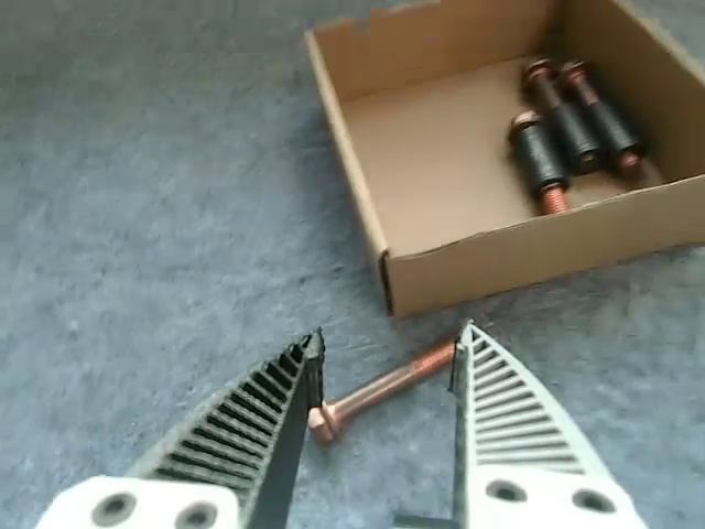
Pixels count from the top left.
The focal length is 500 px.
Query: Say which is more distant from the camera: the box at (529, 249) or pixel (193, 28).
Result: Pixel (193, 28)
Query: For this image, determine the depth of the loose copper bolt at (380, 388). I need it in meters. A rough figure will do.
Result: 0.19 m
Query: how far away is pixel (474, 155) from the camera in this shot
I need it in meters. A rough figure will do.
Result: 0.26 m
